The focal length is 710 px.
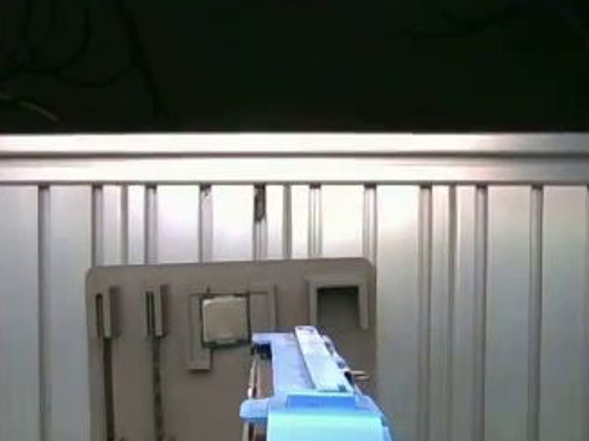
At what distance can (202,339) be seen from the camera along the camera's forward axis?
0.50 metres

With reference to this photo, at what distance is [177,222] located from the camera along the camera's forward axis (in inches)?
20.55

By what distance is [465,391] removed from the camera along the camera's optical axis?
515 mm

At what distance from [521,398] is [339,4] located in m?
1.03

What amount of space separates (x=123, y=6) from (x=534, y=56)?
2.586 feet

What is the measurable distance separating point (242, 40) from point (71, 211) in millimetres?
930

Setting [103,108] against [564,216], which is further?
[103,108]

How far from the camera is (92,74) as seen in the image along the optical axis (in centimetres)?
139.0

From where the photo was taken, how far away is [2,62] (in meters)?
1.39

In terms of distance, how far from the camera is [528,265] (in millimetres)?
520

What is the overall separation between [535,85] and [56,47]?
921mm

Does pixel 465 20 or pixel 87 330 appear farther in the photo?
pixel 465 20

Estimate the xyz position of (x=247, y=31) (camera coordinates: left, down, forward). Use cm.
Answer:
(9.1, -35.8, 138.8)

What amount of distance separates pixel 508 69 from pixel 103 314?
1103mm

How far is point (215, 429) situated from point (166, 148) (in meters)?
0.21

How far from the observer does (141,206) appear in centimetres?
52.3

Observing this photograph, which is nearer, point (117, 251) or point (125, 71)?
point (117, 251)

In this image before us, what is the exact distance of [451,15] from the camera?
54.64 inches

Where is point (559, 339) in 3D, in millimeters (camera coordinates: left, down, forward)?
(-192, 87, 517)

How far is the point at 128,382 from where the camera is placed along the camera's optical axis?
0.51 metres

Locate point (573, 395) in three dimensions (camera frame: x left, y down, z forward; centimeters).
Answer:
(-20.3, 12.7, 51.4)
